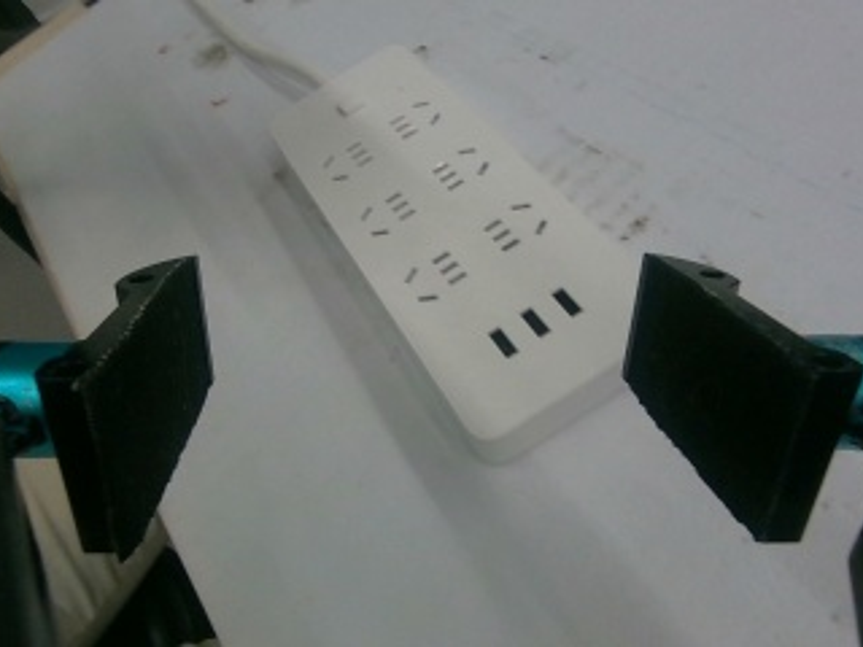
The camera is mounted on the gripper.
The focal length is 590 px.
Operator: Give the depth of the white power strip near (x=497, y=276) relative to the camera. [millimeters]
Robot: The z-distance from the camera to the white power strip near (x=497, y=276) is 228 millimeters.
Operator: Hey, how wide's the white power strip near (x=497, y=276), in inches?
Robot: The breadth of the white power strip near (x=497, y=276) is about 3.3 inches.
